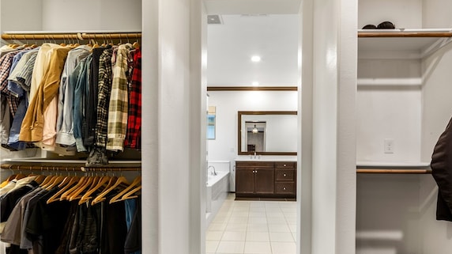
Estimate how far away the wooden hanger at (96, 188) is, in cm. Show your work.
Endpoints: (80, 204), (108, 176)
Actual span ≈ 29.4 cm
Span in pixels = √((108 − 80)² + (204 − 176)²) = 40 px
Focal length ≈ 240 px
Distance from the camera = focal length × actual span / span in pixels = 240 × 29.4 / 40 = 176.4 cm
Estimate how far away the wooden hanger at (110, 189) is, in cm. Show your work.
Endpoints: (90, 203), (125, 178)
Actual span ≈ 31.6 cm
Span in pixels = √((125 − 90)² + (203 − 178)²) = 43 px
Distance from the camera = focal length × actual span / span in pixels = 240 × 31.6 / 43 = 176.4 cm
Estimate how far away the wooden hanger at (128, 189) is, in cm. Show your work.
Endpoints: (109, 203), (140, 177)
Actual span ≈ 29.8 cm
Span in pixels = √((140 − 109)² + (203 − 177)²) = 40 px
Distance from the camera = focal length × actual span / span in pixels = 240 × 29.8 / 40 = 178.8 cm
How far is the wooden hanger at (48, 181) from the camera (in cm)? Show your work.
Endpoints: (51, 175), (42, 188)
Actual span ≈ 12.4 cm
Span in pixels = √((51 − 42)² + (188 − 175)²) = 16 px
Distance from the camera = focal length × actual span / span in pixels = 240 × 12.4 / 16 = 186.0 cm
